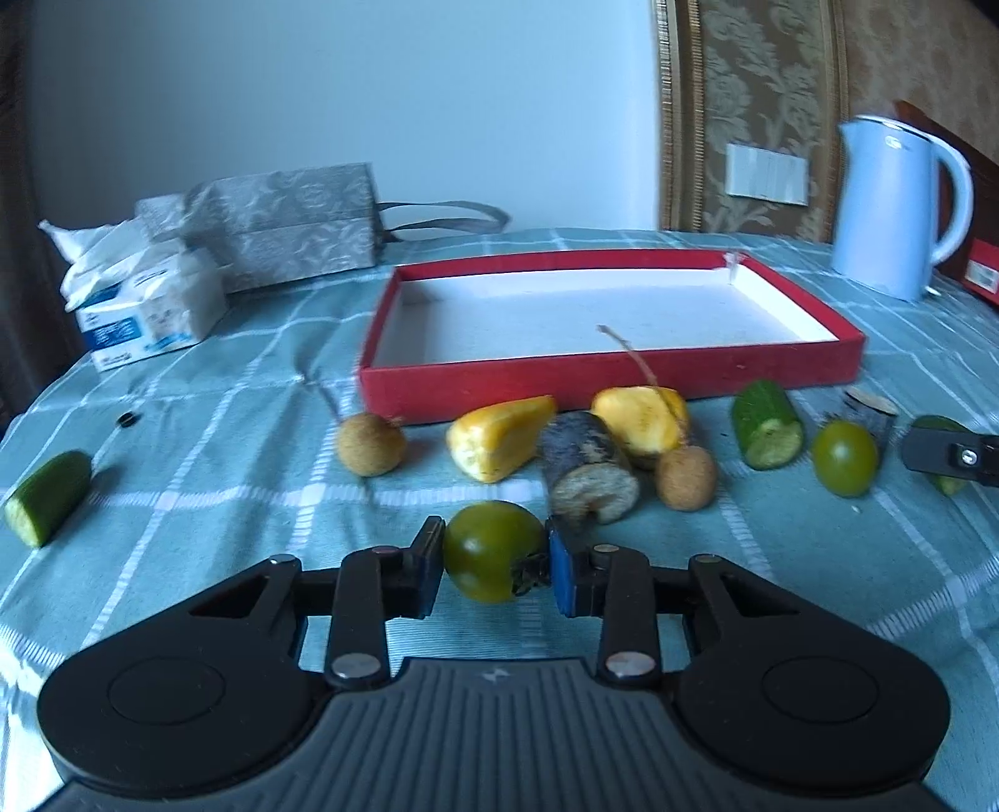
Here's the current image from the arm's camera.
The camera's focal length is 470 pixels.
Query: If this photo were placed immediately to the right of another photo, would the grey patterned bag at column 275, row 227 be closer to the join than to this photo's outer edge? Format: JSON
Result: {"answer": "yes"}
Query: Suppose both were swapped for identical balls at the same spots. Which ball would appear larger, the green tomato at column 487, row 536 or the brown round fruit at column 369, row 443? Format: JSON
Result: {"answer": "the green tomato"}
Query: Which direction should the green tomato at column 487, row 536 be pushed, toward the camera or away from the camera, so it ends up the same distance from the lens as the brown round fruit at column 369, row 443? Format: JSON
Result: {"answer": "away from the camera"}
